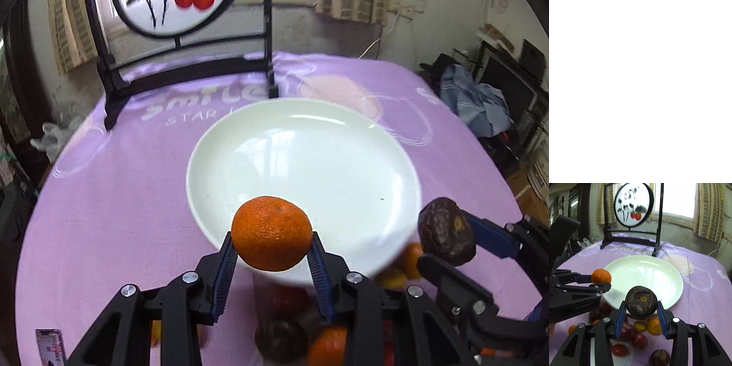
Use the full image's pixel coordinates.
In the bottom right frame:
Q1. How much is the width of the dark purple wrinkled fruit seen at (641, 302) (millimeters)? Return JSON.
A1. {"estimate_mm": 44}

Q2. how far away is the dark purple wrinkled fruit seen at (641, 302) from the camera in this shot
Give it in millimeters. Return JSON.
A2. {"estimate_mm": 109}

